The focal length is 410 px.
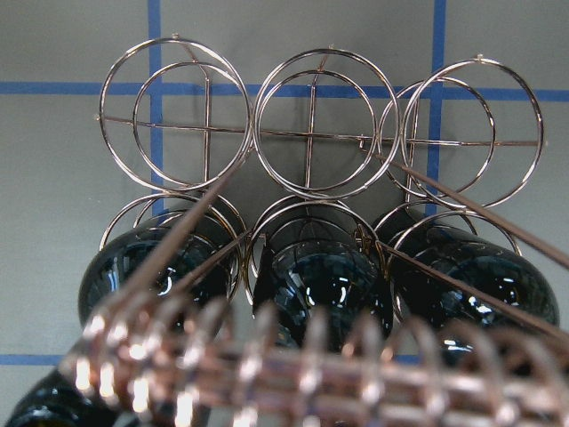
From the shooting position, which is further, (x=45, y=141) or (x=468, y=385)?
(x=45, y=141)

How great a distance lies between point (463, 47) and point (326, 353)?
29.2cm

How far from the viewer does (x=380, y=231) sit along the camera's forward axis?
12.53 inches

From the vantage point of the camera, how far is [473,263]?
19.9cm

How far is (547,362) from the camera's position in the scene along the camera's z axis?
13.8 cm

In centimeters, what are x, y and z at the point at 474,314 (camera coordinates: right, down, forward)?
(8.6, 4.8, 19.0)

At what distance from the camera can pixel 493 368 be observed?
0.521ft

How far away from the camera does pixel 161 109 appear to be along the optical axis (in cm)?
34.5

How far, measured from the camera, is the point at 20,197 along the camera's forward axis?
35.1 centimetres

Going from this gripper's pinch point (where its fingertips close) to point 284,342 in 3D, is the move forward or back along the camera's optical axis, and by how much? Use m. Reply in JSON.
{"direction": "forward", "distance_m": 0.030}

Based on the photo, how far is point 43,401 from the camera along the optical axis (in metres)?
0.108

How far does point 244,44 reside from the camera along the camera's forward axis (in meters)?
0.339

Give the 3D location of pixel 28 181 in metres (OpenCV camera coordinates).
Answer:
(-0.224, -0.025, 0.350)

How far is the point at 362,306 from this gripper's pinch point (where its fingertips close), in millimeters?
40

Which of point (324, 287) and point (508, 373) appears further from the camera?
point (324, 287)

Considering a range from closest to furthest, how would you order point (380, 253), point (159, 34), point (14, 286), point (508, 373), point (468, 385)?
1. point (468, 385)
2. point (508, 373)
3. point (380, 253)
4. point (159, 34)
5. point (14, 286)

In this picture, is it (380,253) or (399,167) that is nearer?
(380,253)

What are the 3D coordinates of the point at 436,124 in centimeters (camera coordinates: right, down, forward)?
(12.6, -7.4, 35.2)

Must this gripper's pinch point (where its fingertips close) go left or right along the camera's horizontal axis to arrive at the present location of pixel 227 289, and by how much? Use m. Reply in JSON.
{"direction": "left", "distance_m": 0.043}

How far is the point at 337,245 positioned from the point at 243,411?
4.50 inches

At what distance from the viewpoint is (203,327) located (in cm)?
17.4

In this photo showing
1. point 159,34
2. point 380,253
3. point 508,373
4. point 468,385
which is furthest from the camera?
point 159,34

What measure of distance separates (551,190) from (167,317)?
0.348m

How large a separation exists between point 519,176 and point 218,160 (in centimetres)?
26.3

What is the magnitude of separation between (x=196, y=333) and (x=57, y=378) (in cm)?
5.5

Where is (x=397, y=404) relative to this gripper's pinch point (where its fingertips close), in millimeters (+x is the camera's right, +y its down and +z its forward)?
(20, -6, -44)

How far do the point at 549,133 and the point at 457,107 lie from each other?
8.5cm
